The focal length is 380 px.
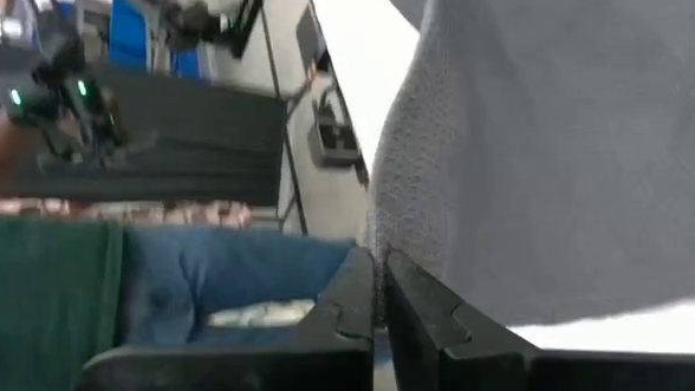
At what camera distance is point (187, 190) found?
2352 mm

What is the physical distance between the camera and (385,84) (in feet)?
1.203

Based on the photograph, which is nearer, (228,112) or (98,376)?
(98,376)

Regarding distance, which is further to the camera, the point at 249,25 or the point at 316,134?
the point at 249,25

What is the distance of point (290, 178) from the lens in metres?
2.550

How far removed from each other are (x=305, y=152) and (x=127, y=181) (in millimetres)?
1027

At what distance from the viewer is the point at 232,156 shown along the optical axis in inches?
96.15

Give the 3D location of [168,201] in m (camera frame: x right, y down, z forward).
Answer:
(-1.086, 0.036, 2.311)

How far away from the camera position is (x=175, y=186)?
2307 mm

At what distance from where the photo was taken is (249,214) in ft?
8.311

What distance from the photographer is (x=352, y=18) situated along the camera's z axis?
0.423 metres

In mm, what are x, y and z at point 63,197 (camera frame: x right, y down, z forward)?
(-1508, 13, 2009)

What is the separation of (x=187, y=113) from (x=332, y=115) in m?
2.075

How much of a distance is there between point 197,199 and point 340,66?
2.177 meters

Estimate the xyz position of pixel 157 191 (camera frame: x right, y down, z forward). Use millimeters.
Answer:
(-1127, -21, 2262)

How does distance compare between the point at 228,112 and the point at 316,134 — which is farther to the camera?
the point at 228,112

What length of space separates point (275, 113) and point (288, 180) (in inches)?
17.75

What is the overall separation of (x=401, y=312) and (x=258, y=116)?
254.0 centimetres

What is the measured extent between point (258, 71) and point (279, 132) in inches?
31.89

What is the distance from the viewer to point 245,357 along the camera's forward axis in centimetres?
3.4

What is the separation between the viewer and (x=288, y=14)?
275.2 centimetres

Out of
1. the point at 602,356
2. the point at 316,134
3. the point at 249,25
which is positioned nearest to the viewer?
the point at 602,356

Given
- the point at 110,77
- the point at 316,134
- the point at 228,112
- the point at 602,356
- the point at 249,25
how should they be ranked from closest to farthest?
the point at 602,356, the point at 316,134, the point at 249,25, the point at 110,77, the point at 228,112
